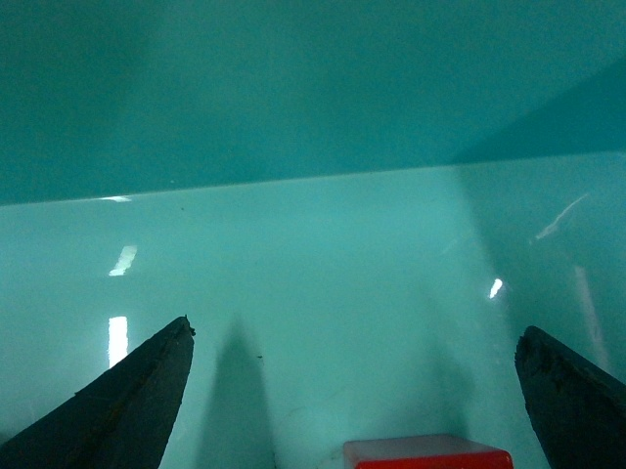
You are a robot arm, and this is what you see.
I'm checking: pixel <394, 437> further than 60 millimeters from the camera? yes
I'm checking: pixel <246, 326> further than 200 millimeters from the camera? no
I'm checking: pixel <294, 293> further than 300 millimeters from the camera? no
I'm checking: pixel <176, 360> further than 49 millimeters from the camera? yes
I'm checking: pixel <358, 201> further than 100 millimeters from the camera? yes
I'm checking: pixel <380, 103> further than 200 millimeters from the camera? no
